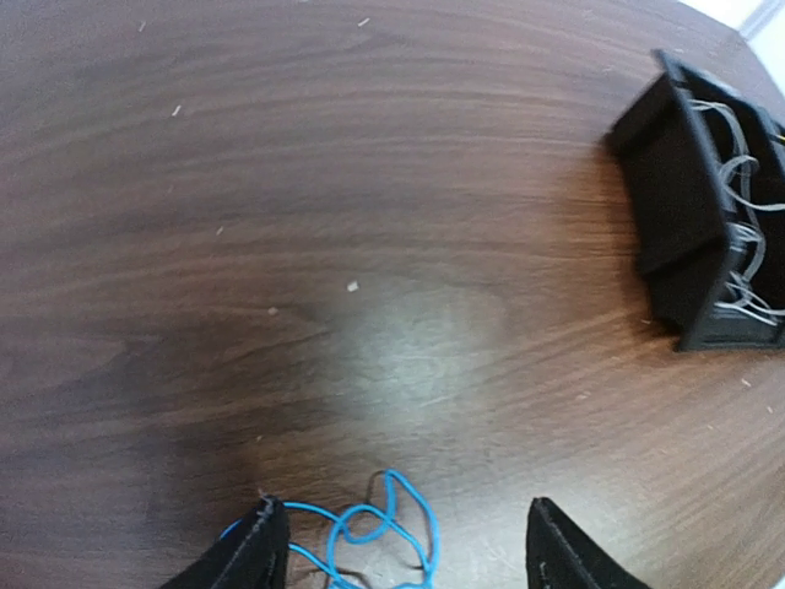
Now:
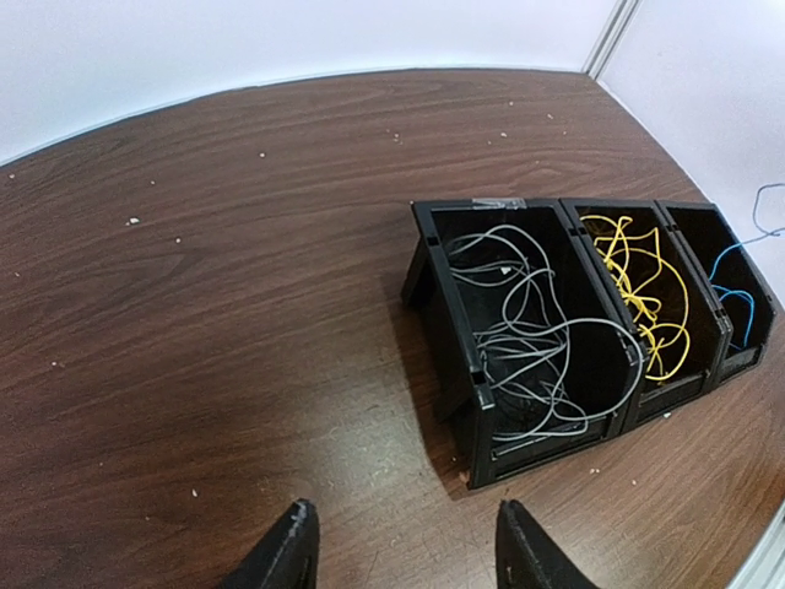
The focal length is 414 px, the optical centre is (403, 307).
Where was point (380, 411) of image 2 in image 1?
[582, 247]
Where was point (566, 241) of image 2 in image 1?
[765, 144]
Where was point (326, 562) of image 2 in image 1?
[506, 408]
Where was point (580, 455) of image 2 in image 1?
[738, 362]
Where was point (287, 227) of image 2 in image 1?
[488, 45]
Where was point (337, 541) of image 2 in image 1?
[524, 383]
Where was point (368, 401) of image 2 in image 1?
[572, 232]
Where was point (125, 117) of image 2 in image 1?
out of view
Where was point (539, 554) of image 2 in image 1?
on the gripper
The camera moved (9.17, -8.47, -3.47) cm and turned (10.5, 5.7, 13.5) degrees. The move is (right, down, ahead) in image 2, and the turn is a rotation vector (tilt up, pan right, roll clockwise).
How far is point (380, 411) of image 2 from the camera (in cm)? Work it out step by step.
In image 1: (582, 247)
Lens distortion: too large to triangulate
Estimated depth ≈ 27.3 cm
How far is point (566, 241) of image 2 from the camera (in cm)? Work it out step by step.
In image 1: (765, 144)
Lens distortion: too large to triangulate
Estimated depth ≈ 28.2 cm
